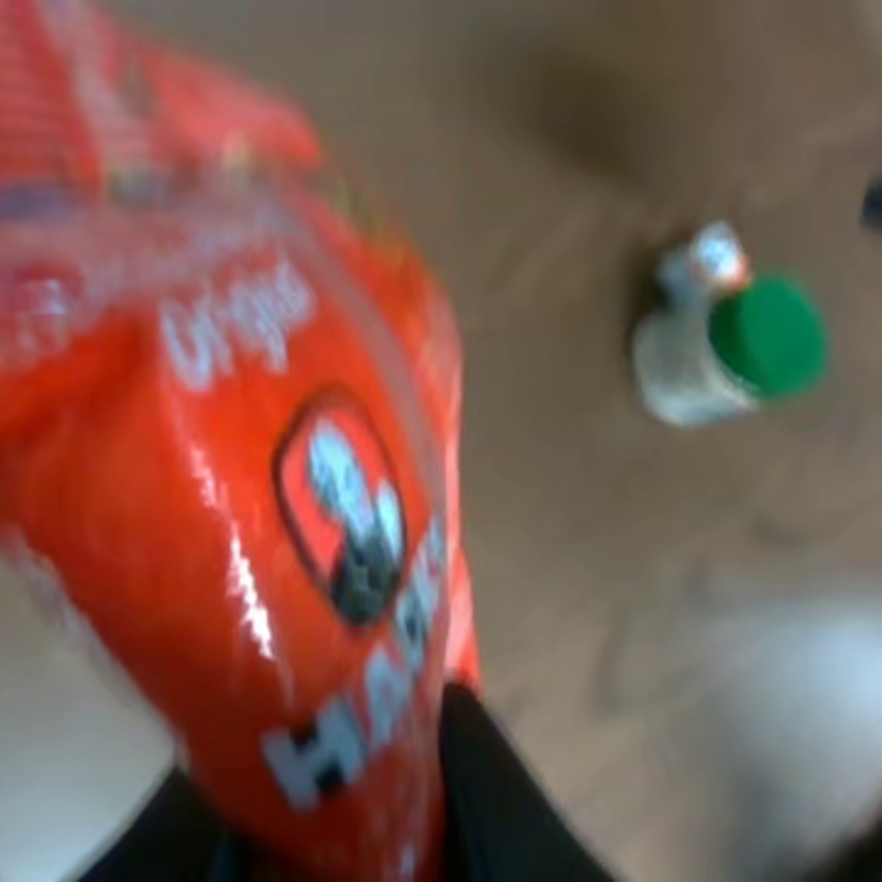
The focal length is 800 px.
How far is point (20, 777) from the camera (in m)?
0.31
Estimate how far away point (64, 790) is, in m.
0.32
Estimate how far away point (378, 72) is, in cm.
45.9
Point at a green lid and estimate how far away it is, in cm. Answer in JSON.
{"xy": [765, 322], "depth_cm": 41.9}
